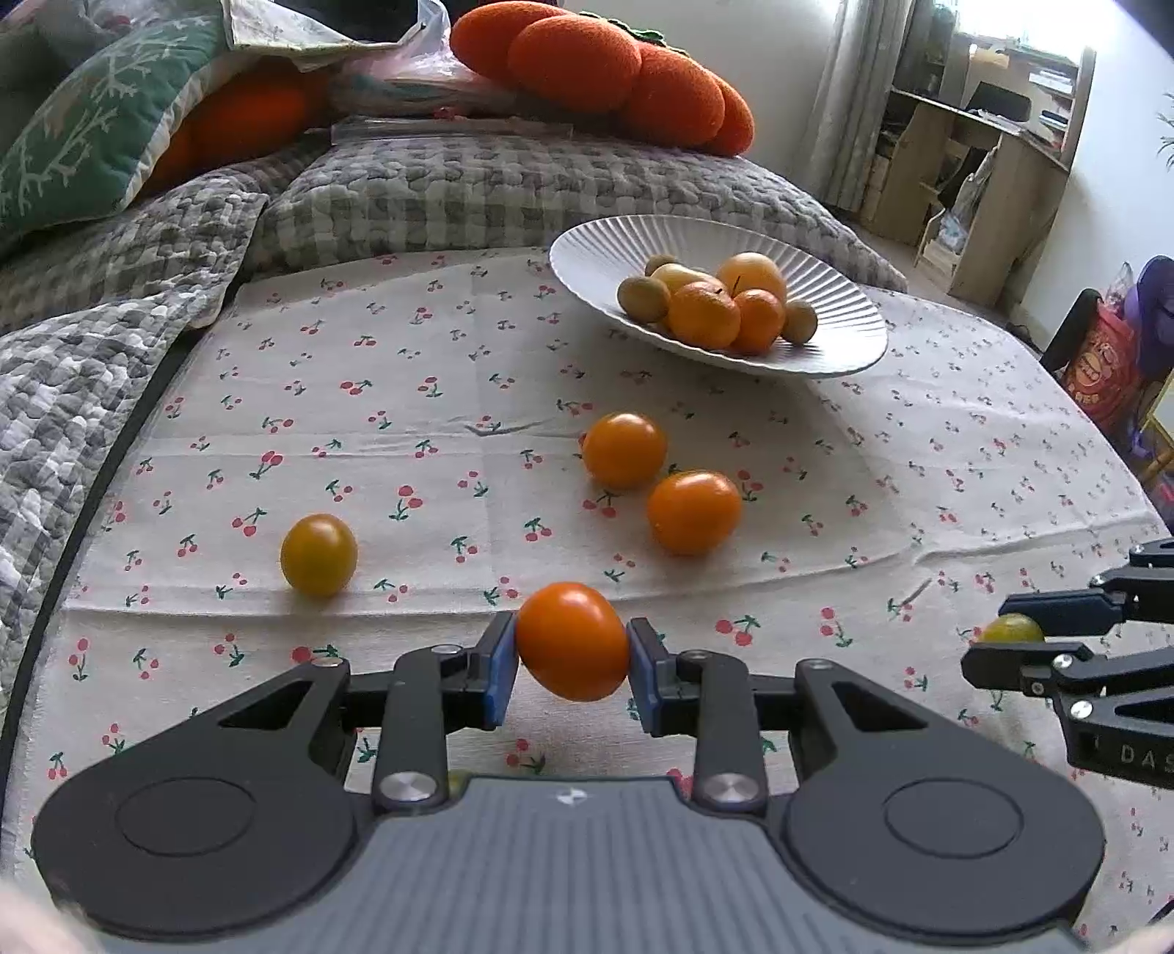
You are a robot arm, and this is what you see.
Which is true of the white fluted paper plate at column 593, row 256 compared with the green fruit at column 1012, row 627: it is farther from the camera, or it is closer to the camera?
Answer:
farther
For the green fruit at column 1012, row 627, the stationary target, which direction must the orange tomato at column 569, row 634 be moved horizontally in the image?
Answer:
right
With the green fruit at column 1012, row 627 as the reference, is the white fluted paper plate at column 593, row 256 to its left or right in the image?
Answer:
left
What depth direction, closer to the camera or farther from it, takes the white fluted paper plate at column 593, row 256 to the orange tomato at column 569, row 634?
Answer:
closer
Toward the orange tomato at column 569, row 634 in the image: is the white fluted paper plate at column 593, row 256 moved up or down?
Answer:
down
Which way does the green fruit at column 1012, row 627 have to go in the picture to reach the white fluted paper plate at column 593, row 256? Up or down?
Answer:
up
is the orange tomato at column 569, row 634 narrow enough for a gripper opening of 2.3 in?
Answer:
yes
